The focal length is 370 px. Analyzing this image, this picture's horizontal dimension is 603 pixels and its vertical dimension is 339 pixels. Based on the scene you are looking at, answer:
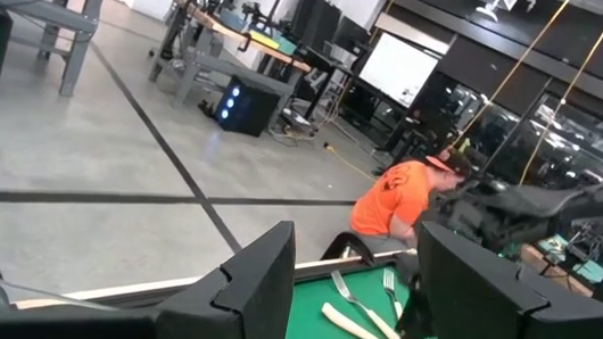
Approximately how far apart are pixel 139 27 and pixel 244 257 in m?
5.532

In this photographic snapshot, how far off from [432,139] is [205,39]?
2.755 meters

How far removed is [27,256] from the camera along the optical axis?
1.377 m

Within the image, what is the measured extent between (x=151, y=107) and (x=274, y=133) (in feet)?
4.576

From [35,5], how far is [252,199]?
162.3 cm

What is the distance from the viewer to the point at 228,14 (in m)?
3.087

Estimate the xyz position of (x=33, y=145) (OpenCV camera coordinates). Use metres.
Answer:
(-1.364, -0.124, 1.946)

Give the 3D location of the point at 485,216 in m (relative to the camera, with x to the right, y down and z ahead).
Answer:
(0.228, 0.058, 0.441)

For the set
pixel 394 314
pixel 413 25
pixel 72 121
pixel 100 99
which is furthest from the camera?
pixel 413 25

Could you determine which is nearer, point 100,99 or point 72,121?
point 72,121

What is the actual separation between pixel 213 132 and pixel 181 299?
3.322m

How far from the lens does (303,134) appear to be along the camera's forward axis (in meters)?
4.610

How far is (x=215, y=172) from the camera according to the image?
2.676 meters

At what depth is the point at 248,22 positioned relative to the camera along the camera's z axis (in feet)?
10.912

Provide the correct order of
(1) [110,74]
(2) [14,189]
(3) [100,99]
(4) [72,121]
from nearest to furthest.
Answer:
1. (2) [14,189]
2. (4) [72,121]
3. (3) [100,99]
4. (1) [110,74]

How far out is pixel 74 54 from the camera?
7.790 feet

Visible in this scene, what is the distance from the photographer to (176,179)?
92.02 inches

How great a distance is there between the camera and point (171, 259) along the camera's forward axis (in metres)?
1.713

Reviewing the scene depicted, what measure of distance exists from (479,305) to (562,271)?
2.146 m

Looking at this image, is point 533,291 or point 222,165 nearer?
point 533,291

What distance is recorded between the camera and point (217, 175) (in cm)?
264.5

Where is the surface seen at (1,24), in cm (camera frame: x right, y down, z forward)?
(-150.7, -73.0, 194.1)

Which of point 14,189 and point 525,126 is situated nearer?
point 14,189
